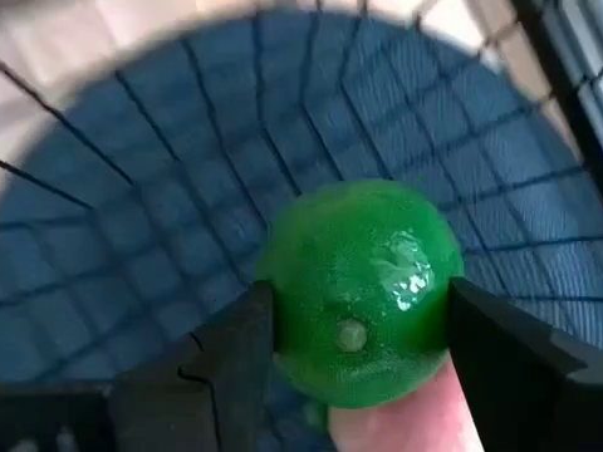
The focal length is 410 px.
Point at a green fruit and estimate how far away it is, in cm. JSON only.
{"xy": [362, 258], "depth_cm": 9.0}
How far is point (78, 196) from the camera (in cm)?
20.1
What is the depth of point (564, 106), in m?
0.26
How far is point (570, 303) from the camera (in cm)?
26.2
